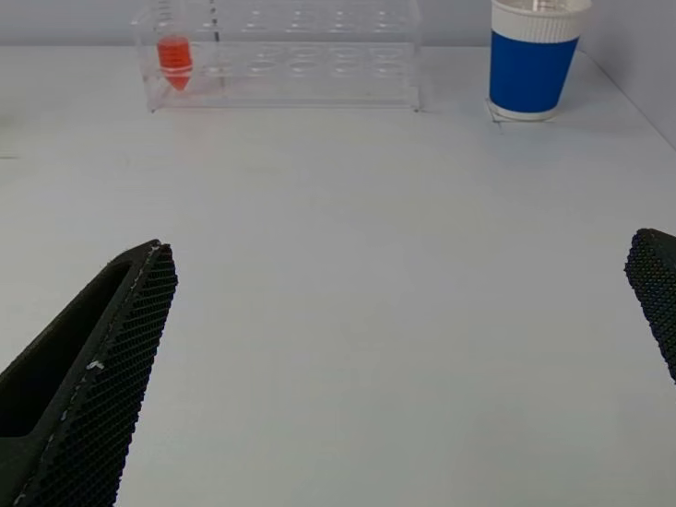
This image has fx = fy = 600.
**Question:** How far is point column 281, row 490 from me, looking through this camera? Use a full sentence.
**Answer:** Along the camera's viewing axis, point column 281, row 490 is 232mm out.

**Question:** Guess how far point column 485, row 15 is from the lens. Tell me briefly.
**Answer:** Point column 485, row 15 is at a depth of 663mm.

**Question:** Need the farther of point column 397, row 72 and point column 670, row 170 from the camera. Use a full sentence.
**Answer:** As for point column 397, row 72 and point column 670, row 170, the farther away is point column 397, row 72.

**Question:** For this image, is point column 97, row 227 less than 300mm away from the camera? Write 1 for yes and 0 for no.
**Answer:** 0

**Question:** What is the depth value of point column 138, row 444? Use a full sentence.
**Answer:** In this image, the depth of point column 138, row 444 is roughly 251mm.

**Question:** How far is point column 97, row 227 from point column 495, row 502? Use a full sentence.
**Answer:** The 3D distance between point column 97, row 227 and point column 495, row 502 comes to 289mm.

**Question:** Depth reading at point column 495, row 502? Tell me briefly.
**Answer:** The camera is separated from point column 495, row 502 by 225mm.

